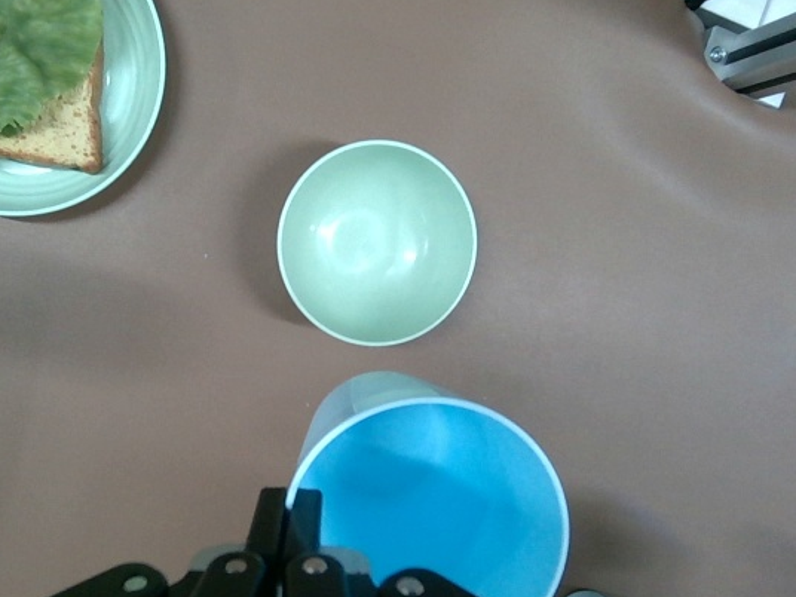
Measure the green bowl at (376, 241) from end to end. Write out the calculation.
Real span ≈ 13.5 cm
Opposite edges: (377, 140), (377, 345)
Apparent span = 345 - 140 = 205 px
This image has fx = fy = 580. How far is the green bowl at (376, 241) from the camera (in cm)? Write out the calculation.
Distance from the camera = focal length × real span / apparent span = 580 × 13.5 / 205 = 38.2 cm
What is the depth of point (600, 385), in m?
0.479
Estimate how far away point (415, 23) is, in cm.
41.4
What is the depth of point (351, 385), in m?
0.196
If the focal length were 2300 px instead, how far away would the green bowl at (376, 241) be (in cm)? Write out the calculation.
Distance from the camera = focal length × real span / apparent span = 2300 × 13.5 / 205 = 151.5 cm
